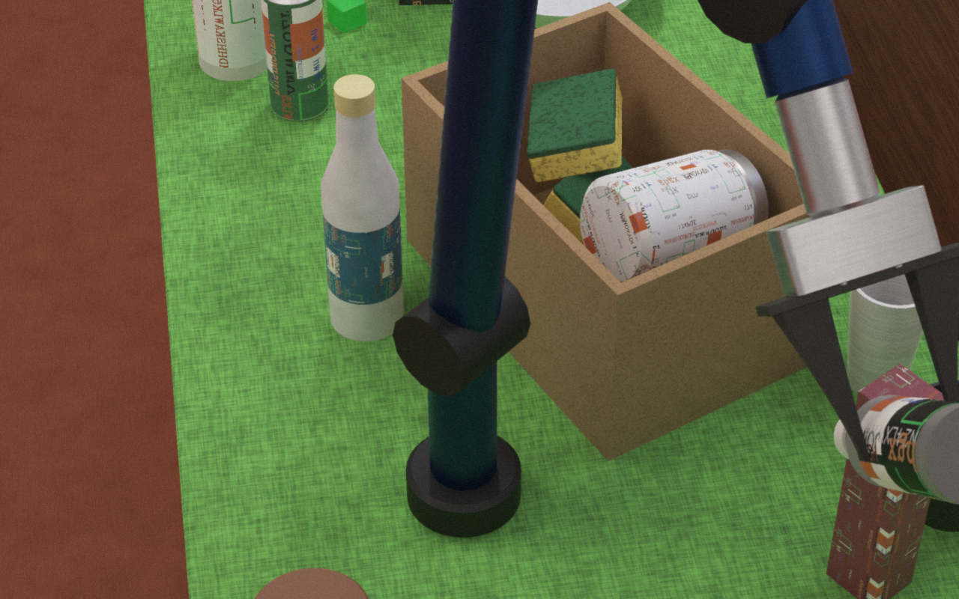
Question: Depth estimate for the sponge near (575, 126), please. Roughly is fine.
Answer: 5 ft

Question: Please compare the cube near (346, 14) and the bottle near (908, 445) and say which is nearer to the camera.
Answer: The bottle

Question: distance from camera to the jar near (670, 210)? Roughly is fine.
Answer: 5 ft

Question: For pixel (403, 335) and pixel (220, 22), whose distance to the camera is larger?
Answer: Pixel (220, 22)

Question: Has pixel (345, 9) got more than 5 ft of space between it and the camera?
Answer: Yes

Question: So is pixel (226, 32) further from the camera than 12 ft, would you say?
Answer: No

